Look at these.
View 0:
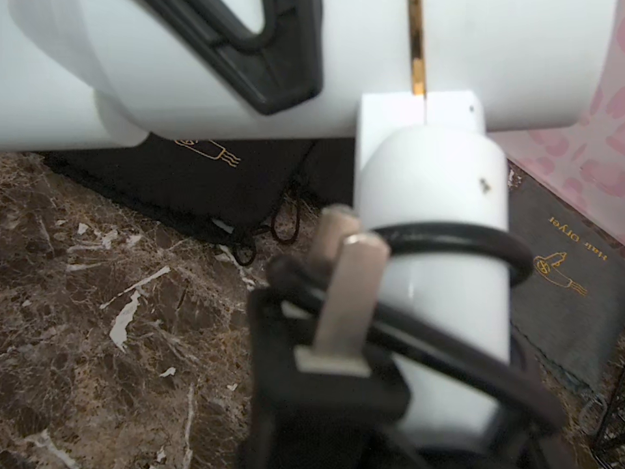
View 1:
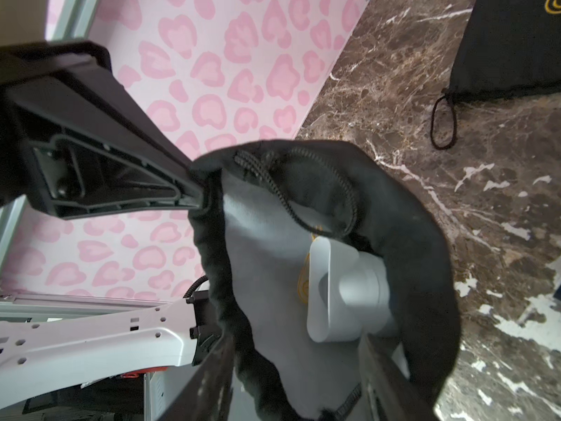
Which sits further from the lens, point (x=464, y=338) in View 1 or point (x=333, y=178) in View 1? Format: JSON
{"result": "point (x=464, y=338) in View 1"}
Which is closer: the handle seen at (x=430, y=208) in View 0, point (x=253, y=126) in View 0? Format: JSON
{"result": "handle seen at (x=430, y=208) in View 0"}
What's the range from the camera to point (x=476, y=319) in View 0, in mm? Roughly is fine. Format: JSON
{"result_mm": 71}
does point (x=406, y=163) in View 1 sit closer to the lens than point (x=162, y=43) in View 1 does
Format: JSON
{"result": true}
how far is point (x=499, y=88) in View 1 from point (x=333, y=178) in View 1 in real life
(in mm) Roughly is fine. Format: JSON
{"result_mm": 282}
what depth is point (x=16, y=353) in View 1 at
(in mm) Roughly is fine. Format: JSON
{"result_mm": 240}
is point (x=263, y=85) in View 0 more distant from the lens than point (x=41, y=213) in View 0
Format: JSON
{"result": false}
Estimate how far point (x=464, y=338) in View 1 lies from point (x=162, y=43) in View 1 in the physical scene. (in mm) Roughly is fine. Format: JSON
{"result_mm": 605}
